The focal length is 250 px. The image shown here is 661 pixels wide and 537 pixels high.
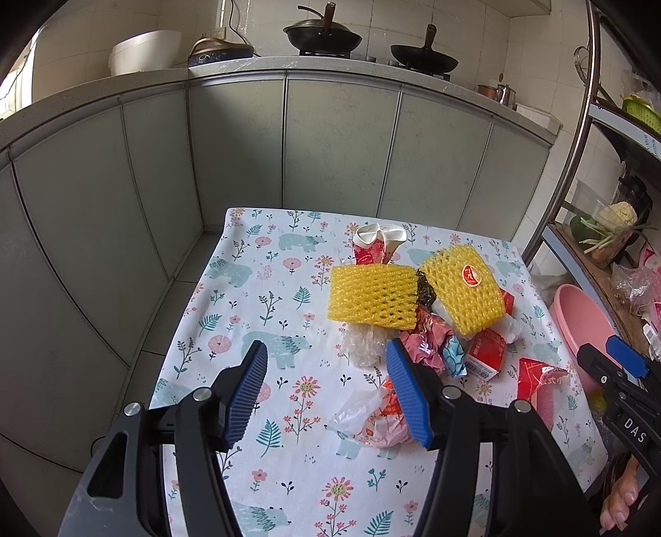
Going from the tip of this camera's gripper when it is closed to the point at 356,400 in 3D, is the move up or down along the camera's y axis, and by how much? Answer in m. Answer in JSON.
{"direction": "down", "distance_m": 0.048}

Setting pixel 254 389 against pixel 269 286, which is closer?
pixel 254 389

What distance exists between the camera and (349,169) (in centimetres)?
89.9

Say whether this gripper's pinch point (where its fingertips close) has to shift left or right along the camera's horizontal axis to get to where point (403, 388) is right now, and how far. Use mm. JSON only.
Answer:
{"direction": "right", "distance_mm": 29}

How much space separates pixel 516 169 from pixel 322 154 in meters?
0.852

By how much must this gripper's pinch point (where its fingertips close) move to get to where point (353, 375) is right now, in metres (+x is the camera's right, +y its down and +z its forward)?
(0.023, 0.051, 0.089)

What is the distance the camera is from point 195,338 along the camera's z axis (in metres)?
0.222

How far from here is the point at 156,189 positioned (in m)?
0.645

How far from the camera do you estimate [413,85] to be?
0.653 m

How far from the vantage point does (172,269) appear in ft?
2.739

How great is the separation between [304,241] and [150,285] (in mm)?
644

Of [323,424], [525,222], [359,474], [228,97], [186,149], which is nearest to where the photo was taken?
[359,474]

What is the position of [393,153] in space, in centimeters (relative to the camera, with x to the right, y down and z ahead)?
(24.5, -47.6, 84.6)

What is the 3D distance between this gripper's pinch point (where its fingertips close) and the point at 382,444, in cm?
9.1

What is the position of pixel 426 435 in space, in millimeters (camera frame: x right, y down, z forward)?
(29, 46, 63)

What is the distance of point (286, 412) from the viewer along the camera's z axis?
188 millimetres

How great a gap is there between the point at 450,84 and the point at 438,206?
0.530 metres

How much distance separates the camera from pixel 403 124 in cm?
76.2

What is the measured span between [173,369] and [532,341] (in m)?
0.422

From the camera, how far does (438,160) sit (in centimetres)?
85.2

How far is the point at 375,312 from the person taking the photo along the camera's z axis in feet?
0.675

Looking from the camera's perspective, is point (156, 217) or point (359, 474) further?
point (156, 217)

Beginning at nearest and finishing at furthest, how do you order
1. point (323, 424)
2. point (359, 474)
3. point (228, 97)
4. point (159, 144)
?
point (359, 474) < point (323, 424) < point (159, 144) < point (228, 97)

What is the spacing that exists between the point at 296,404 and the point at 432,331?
12.8cm

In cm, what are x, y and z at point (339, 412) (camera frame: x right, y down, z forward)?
(0.8, 9.6, 16.8)

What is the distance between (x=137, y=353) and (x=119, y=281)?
24.0cm

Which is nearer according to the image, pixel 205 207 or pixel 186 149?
pixel 186 149
